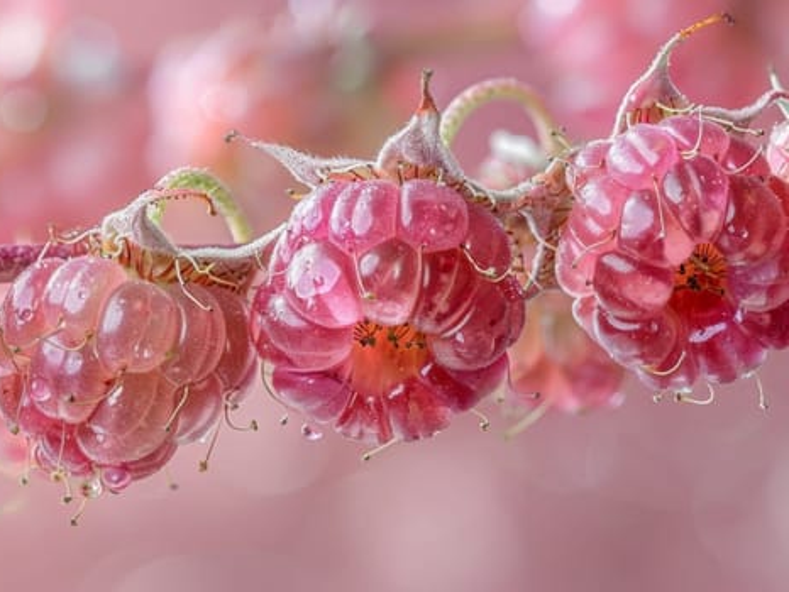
Estimate how far from the lens the dried sepal near (420,144) is. -> 0.172 meters.
Any idea how wide the raspberry near (386,293) is? -> 0.018 meters.
Whats the length of the raspberry near (386,293) -> 0.025 meters.
Judging from the image, how far is the raspberry near (386,293) from the dried sepal near (420,144)? -> 0.012 meters.
